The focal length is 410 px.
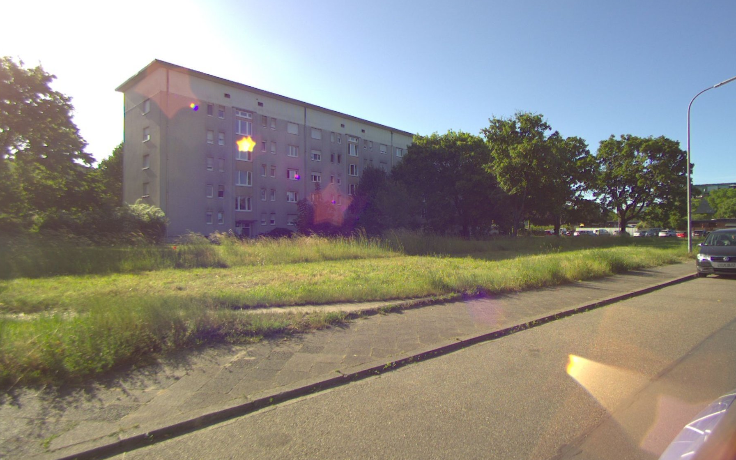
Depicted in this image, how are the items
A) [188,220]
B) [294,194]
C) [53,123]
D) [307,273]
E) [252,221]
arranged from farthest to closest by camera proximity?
[294,194] > [252,221] > [188,220] > [53,123] > [307,273]

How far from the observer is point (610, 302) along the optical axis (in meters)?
8.49

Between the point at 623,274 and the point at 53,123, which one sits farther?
the point at 53,123

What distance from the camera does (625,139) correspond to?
52.8m

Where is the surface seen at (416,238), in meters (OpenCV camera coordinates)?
(2.38, 0.41, 20.01)

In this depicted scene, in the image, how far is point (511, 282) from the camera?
32.2 feet

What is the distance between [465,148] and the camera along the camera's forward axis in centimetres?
4739

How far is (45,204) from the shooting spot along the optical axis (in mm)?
37516

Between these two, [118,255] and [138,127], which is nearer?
[118,255]

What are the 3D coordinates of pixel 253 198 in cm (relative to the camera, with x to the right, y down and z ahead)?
(-1256, -325, 4468)

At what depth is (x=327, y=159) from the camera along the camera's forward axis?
173ft

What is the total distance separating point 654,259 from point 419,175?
3728 cm

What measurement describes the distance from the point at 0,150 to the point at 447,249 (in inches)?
1105

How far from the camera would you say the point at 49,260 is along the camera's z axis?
36.3ft

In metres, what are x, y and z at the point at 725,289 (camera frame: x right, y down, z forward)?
(8.84, 1.42, 10.02)

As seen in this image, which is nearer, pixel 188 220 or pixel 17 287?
pixel 17 287

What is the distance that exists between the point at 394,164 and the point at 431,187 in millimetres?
7499

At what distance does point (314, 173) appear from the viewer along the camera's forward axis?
51336mm

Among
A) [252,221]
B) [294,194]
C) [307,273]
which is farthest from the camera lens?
[294,194]

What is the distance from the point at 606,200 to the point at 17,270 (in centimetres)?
6475

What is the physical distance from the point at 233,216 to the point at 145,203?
8465 millimetres

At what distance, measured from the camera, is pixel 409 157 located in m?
49.8

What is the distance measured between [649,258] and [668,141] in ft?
152
